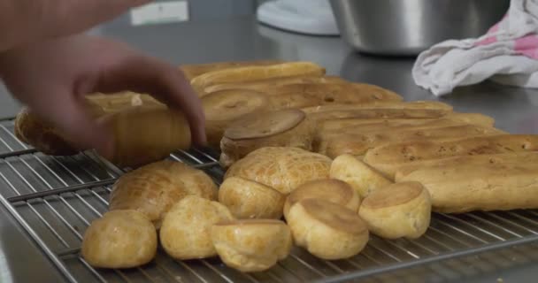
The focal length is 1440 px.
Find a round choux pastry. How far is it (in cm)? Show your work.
Pixel: (327, 229)
Edges: (288, 214), (365, 243)
Size in pixels = √((365 − 288)² + (243 − 214)²) = 82 px
Physical size ≈ 4.4 cm
Depth = focal length × physical size ÷ size in pixels = 1440 × 4.4 ÷ 82 = 77.3 cm
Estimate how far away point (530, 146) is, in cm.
90.3
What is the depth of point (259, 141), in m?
0.894
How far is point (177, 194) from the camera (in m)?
0.824
